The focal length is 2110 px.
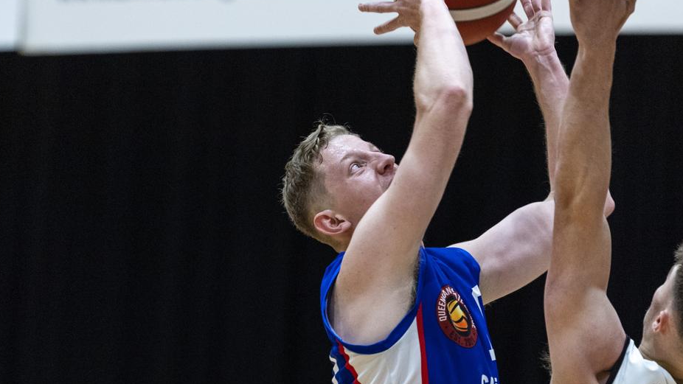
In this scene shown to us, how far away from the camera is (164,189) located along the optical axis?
13.0 m

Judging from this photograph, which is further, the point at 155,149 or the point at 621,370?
the point at 155,149

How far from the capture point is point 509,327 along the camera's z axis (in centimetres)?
1149

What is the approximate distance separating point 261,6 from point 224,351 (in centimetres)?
231

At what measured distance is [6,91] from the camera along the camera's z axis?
13.6 meters

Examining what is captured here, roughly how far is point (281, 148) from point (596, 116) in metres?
8.27

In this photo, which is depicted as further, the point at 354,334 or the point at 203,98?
the point at 203,98

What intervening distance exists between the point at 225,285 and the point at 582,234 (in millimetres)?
8302

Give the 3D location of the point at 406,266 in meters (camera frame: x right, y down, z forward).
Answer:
(0.15, 0.17, 4.89)

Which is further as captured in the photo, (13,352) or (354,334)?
(13,352)

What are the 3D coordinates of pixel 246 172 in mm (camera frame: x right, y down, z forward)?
(-571, -116, 12730)

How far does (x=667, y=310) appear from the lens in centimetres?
468

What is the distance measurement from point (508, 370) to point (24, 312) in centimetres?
342

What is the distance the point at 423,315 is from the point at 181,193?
7.92 m

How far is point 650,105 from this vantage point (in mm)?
11214

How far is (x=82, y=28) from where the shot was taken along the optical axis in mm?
11861

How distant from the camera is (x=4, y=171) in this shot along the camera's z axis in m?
13.6

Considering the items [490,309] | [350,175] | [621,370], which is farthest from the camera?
[490,309]

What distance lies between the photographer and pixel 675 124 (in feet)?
36.7

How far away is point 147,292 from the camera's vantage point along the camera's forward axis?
1295 centimetres

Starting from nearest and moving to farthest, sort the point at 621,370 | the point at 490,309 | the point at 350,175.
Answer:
1. the point at 621,370
2. the point at 350,175
3. the point at 490,309

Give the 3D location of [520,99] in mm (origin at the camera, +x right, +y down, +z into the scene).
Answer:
(1002, -521, 11803)

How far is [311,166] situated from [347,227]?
227 millimetres
